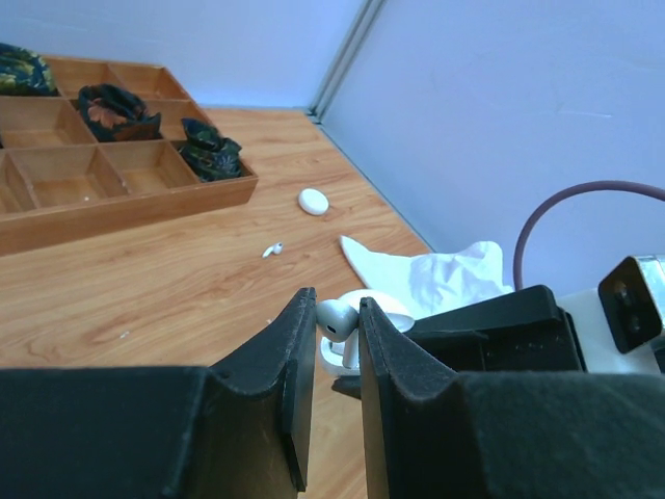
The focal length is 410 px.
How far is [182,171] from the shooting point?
506 millimetres

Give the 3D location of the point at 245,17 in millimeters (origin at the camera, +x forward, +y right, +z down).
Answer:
(657, -152, -386)

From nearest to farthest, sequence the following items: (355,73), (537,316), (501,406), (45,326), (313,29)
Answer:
1. (501,406)
2. (537,316)
3. (45,326)
4. (313,29)
5. (355,73)

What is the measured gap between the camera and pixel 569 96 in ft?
2.077

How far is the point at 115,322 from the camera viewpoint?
38.0 centimetres

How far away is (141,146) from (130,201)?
0.338ft

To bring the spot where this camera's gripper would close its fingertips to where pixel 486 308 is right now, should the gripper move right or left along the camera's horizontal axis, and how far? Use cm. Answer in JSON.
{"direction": "right", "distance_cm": 8.5}

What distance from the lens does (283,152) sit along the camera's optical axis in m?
0.725

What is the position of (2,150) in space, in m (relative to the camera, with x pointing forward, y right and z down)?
(0.386, -0.324, -0.099)

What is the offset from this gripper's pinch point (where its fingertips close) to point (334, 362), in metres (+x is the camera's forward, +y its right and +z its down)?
(0.057, -0.002, 0.037)

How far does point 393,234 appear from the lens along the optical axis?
2.370 ft

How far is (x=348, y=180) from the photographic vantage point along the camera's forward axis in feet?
2.530

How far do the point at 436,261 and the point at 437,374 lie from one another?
0.587 meters

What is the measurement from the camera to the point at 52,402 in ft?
0.106

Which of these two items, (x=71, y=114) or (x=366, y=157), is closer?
(x=71, y=114)

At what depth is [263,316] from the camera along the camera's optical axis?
468 mm

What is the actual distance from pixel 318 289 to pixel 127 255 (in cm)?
23.2

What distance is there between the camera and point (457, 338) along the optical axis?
0.757ft

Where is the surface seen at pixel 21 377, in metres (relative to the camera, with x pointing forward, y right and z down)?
(0.034, -0.027, 0.011)

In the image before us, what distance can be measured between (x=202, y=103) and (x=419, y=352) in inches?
29.69

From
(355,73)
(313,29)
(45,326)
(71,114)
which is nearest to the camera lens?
(45,326)

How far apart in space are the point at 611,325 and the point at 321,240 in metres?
0.438

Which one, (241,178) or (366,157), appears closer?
(241,178)

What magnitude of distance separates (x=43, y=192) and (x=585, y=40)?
75.4 centimetres

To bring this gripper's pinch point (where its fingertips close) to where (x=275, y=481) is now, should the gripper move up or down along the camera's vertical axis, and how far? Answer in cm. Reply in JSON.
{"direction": "down", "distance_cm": 2.0}

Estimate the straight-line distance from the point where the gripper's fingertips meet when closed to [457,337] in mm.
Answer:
109
